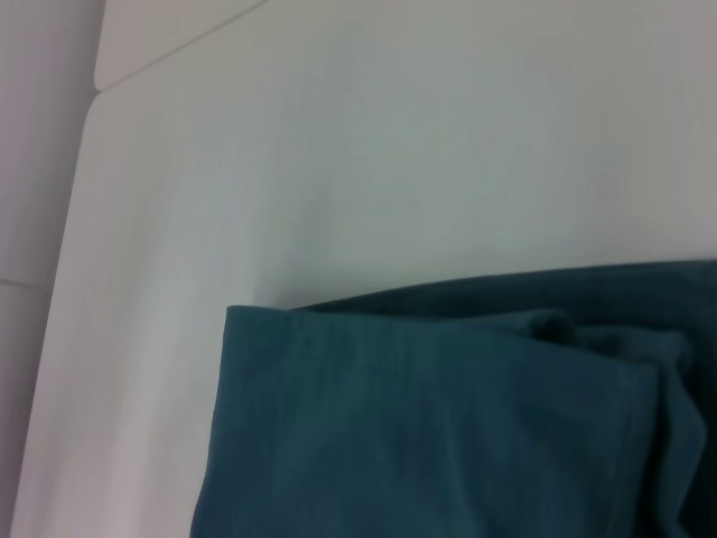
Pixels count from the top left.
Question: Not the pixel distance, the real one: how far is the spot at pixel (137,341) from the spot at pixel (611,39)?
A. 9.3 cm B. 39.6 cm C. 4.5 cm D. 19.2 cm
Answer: B.

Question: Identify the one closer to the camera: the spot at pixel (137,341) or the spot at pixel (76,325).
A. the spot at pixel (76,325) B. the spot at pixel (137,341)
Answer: B.

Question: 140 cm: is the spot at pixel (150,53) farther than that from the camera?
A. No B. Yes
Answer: A.

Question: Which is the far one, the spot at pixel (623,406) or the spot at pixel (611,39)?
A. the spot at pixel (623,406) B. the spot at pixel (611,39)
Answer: B.

